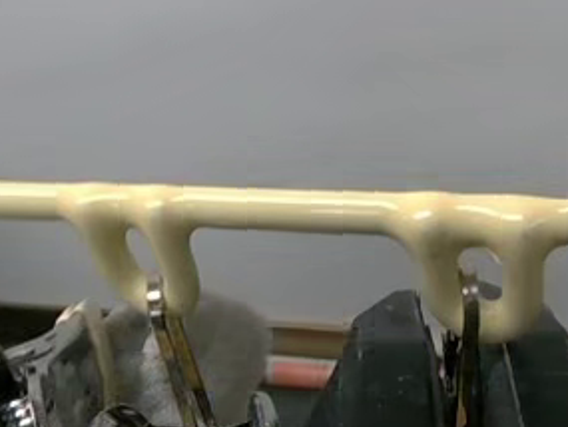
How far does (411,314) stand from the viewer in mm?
87

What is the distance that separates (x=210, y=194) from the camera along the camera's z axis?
9.1 centimetres

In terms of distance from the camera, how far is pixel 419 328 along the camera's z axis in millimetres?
84

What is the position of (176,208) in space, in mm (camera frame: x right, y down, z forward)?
(-12, -1, 92)

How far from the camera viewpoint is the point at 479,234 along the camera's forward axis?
78mm

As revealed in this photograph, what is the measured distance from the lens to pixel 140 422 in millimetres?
115

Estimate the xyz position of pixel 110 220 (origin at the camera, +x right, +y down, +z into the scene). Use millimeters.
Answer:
(-20, 1, 95)

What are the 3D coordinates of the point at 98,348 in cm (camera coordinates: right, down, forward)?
(-2.6, 1.9, 11.5)

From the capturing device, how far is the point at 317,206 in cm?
8.5

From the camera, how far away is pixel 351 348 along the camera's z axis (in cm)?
8.3

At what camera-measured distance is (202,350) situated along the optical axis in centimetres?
11.8

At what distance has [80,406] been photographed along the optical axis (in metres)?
0.116
